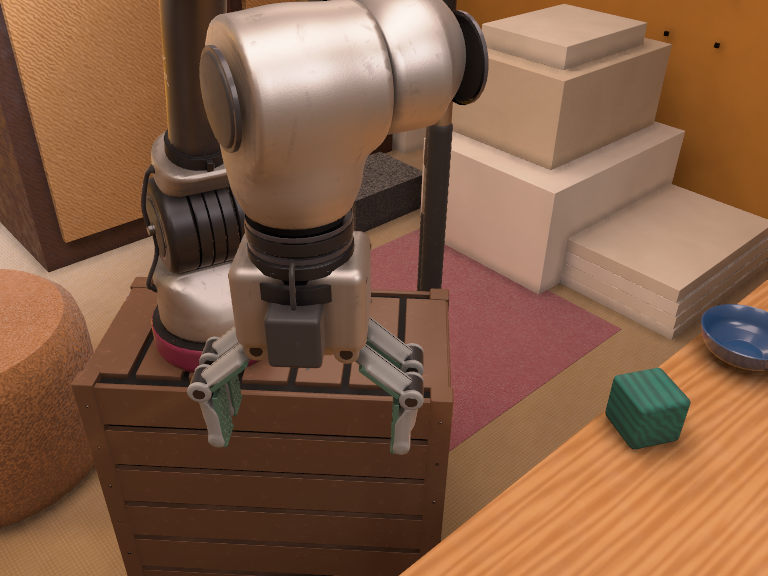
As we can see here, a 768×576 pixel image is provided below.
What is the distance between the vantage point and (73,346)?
179.6cm

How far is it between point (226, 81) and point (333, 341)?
6.62 inches

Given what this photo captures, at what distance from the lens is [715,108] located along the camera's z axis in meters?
3.013

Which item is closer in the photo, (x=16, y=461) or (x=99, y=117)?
(x=16, y=461)

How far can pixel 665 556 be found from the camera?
89.1cm

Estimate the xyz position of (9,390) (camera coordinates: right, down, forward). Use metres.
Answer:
(-0.835, 0.228, 1.635)

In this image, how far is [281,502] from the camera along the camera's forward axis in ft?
3.508

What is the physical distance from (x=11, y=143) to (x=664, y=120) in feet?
8.504

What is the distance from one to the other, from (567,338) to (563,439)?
0.475 meters

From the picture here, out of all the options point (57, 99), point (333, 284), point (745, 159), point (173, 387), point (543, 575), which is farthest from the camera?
point (745, 159)

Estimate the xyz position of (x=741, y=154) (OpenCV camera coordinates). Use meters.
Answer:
(1.463, -0.547, 3.003)

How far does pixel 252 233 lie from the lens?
413mm

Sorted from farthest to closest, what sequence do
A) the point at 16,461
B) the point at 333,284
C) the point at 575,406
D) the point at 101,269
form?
the point at 101,269, the point at 575,406, the point at 16,461, the point at 333,284

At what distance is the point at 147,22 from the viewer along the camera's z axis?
2562mm

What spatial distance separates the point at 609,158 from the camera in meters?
2.683

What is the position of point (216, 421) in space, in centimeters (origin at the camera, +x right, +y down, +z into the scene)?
(-11.2, 8.9, 49.1)

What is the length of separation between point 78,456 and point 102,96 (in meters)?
1.318

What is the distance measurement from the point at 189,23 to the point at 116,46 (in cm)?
203.1

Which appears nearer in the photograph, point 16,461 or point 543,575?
point 543,575

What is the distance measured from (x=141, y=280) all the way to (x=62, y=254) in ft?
5.881

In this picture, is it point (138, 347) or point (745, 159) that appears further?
point (745, 159)

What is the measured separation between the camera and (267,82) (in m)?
0.339

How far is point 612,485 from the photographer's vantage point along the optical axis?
98.2 cm
